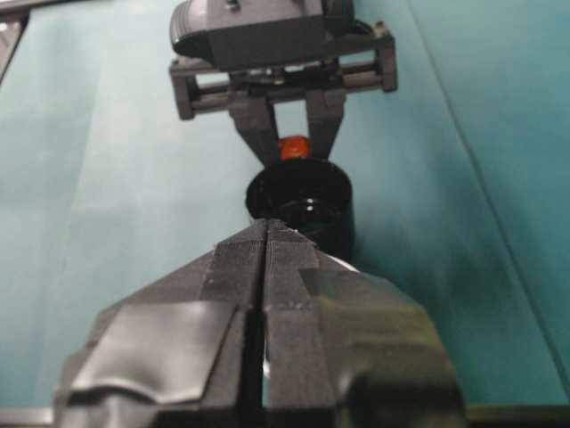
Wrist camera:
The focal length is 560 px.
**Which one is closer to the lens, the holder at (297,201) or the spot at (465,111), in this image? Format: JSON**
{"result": "holder at (297,201)"}

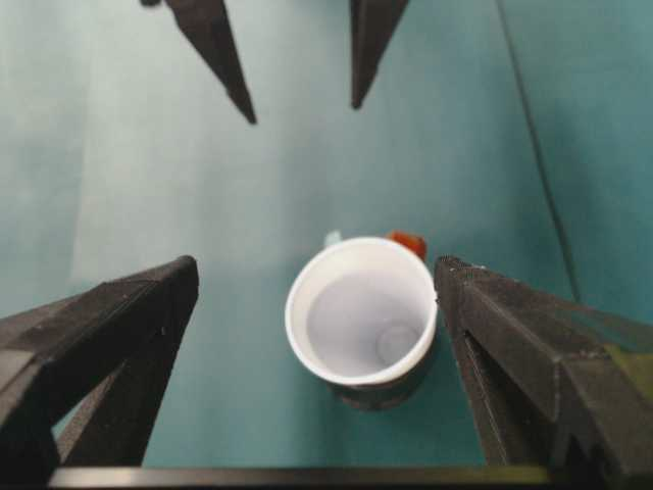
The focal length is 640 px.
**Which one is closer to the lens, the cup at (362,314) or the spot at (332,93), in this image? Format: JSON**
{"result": "cup at (362,314)"}

